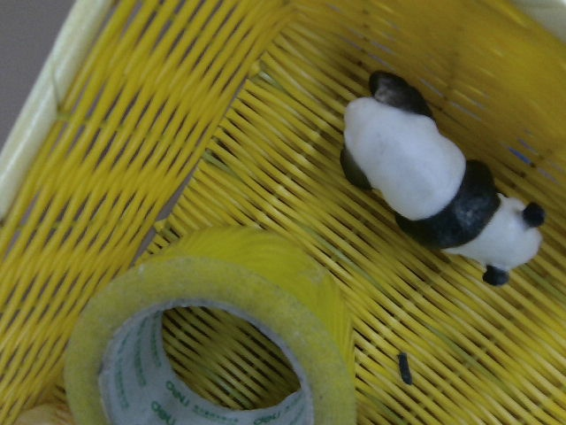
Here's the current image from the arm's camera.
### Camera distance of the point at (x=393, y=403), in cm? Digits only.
19.0

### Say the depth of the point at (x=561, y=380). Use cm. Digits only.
17.1

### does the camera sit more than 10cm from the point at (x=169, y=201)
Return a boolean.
True

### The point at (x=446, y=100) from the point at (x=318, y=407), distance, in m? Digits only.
0.123

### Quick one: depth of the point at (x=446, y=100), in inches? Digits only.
6.2

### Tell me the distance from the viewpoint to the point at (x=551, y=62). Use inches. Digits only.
4.3

